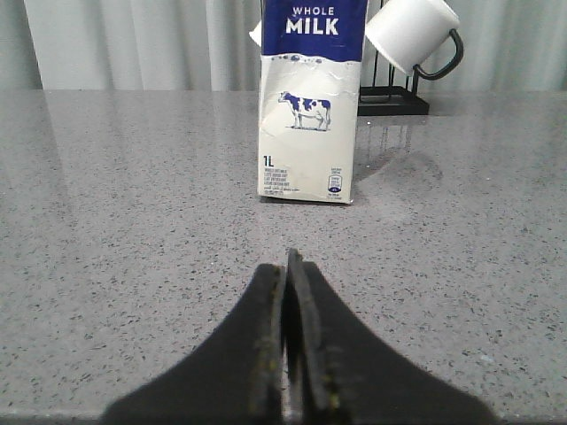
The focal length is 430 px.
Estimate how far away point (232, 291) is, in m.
0.250
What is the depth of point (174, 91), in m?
0.757
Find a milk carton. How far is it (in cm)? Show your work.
Location: (312, 37)
Opposite edges: (260, 94), (357, 101)
Apparent size = √((357 − 260)² + (101 − 94)²) = 97 px
Actual size ≈ 7.1 cm
Distance from the camera = focal length × actual size / apparent size = 430 × 7.1 / 97 = 31.5 cm
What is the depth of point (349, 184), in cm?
34.0
